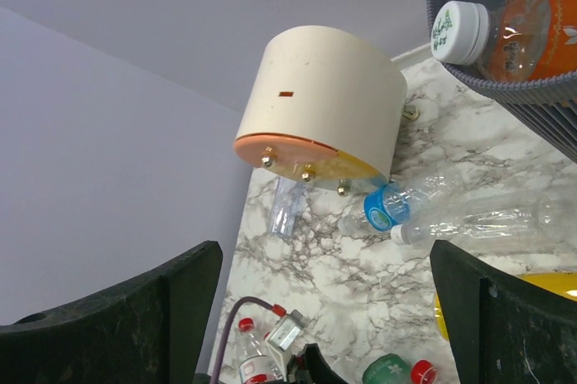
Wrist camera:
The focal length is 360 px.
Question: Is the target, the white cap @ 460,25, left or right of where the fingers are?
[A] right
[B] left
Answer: A

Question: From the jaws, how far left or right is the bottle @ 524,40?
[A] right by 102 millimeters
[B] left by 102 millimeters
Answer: A

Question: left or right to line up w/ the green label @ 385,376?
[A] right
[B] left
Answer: A

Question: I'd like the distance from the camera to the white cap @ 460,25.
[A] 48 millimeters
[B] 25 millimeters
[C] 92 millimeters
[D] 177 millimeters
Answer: D

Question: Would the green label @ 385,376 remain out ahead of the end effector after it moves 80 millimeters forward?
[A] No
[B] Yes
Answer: A

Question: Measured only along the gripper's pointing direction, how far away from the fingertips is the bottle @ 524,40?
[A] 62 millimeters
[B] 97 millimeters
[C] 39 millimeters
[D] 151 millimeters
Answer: B

